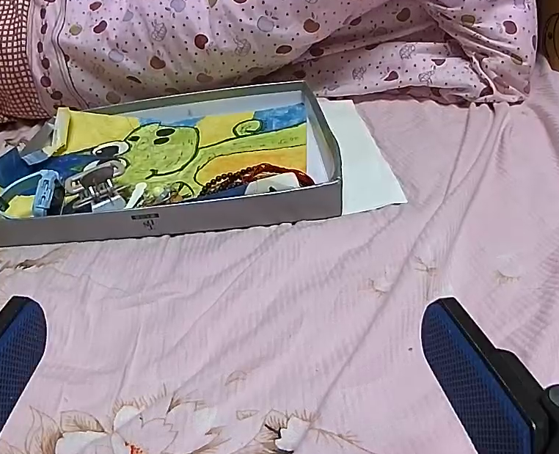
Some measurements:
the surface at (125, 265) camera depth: 34 cm
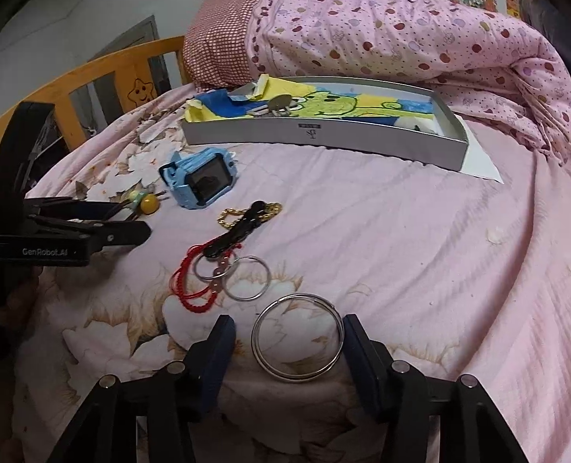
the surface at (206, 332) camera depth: 11 cm
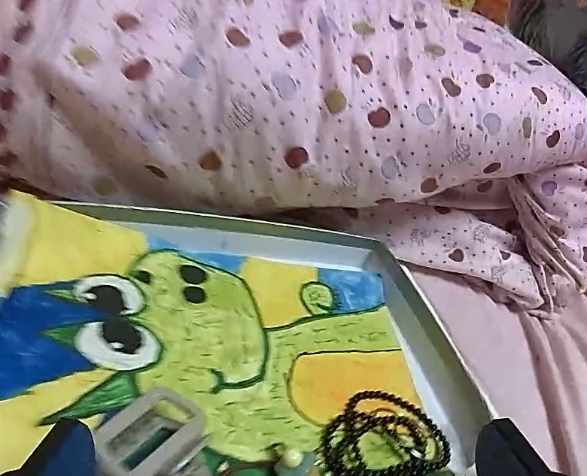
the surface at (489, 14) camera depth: 116 cm
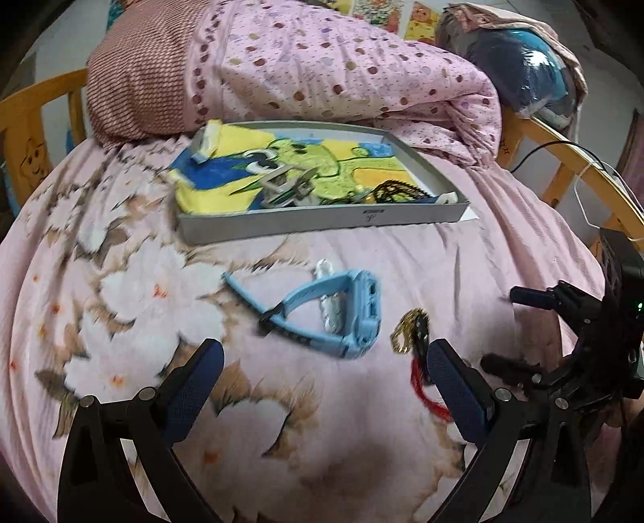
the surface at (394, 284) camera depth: 21 cm
